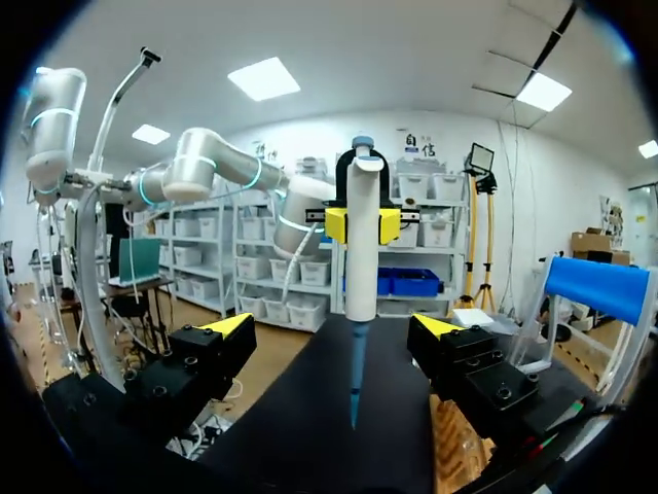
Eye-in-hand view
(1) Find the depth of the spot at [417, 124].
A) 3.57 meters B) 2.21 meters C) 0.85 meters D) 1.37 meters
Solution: B
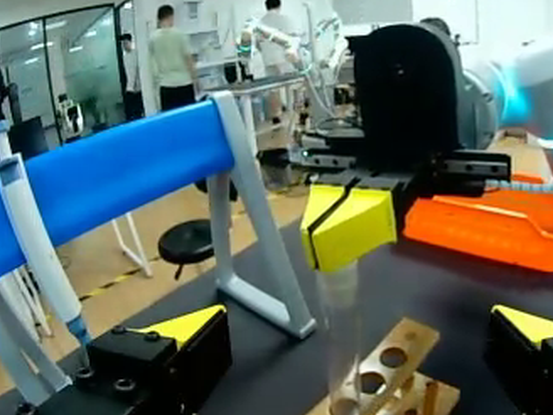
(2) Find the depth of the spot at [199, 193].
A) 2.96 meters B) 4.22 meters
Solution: A
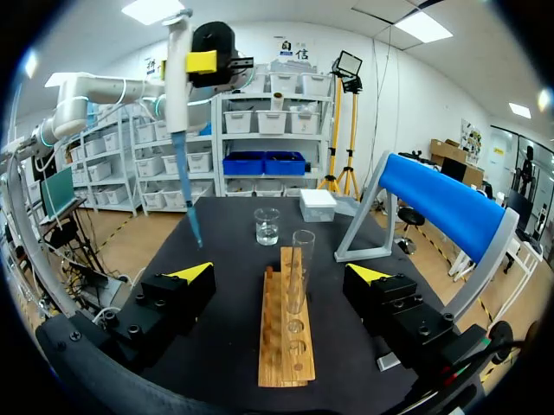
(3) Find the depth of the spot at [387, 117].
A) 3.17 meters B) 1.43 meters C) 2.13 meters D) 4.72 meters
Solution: C
